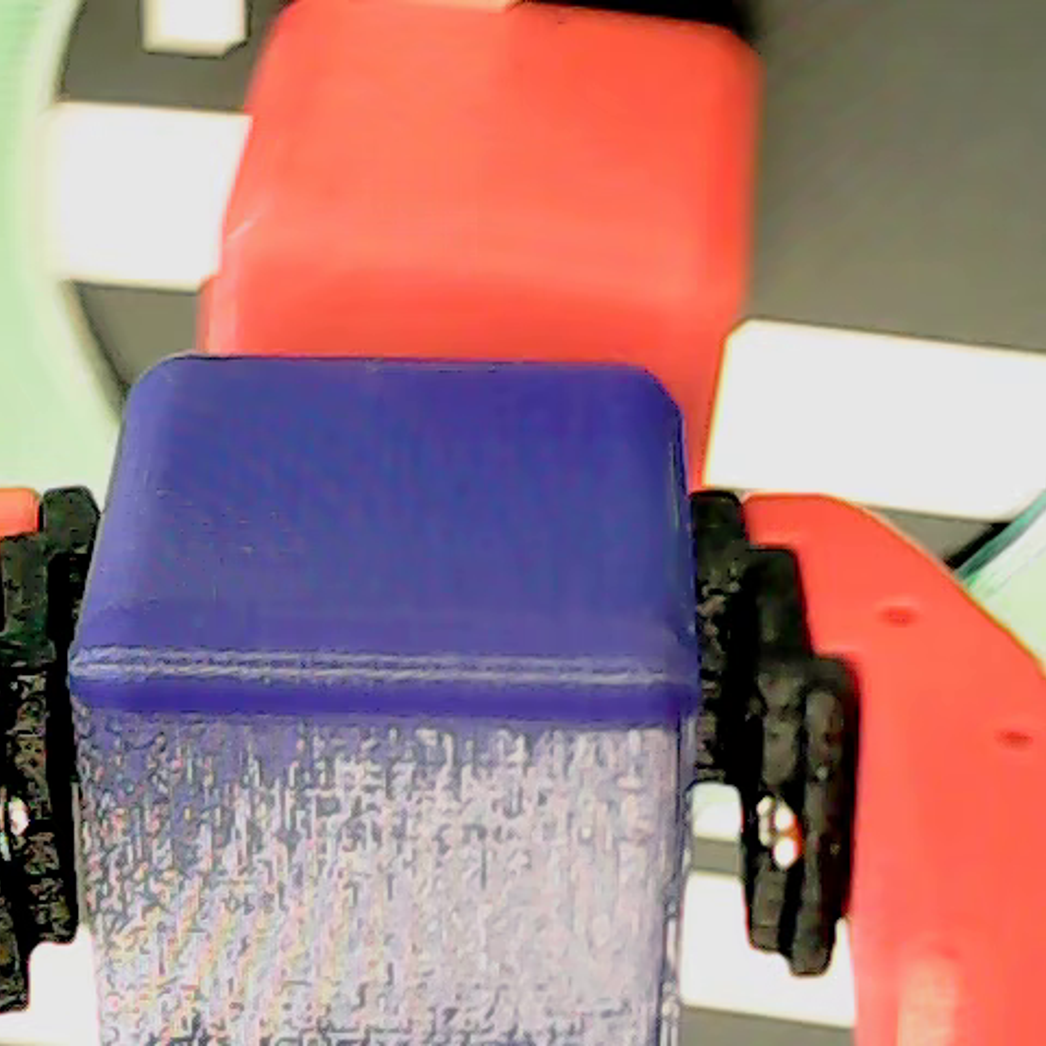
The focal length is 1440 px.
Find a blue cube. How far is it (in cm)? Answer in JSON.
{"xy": [388, 676], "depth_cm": 9.8}
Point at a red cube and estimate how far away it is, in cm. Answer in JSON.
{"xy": [519, 184], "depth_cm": 13.7}
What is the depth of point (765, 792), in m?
0.105
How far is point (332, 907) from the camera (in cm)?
10.2
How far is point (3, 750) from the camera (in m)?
0.102
